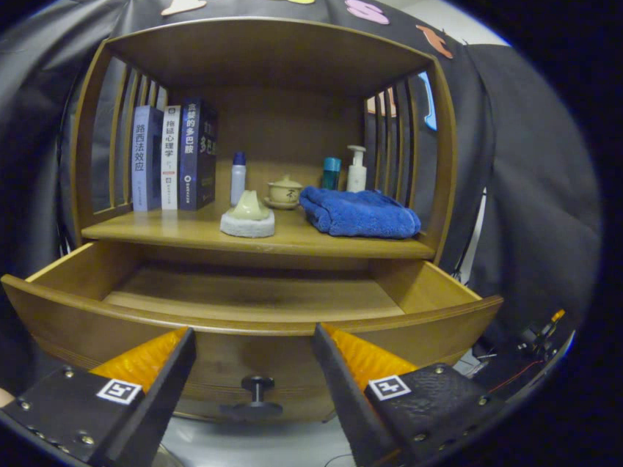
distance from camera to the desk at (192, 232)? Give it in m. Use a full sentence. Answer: In camera coordinates, the desk at (192, 232) has a depth of 0.290 m.
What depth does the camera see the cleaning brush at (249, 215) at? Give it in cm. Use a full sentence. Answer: Seen from the camera, the cleaning brush at (249, 215) lies at a depth of 29.8 cm.
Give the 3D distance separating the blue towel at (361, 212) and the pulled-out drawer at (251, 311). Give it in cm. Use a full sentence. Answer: As the crow flies, the blue towel at (361, 212) to the pulled-out drawer at (251, 311) is 22.7 cm.
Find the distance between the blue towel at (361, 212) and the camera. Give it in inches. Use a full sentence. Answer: Relative to the camera, the blue towel at (361, 212) sits at a depth of 13.5 in.
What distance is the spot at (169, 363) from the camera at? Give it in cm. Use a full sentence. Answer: From where the picture was taken, the spot at (169, 363) is about 8.1 cm away.
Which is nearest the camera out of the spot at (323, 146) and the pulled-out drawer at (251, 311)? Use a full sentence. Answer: Of the spot at (323, 146) and the pulled-out drawer at (251, 311), nearest the camera position is the pulled-out drawer at (251, 311).
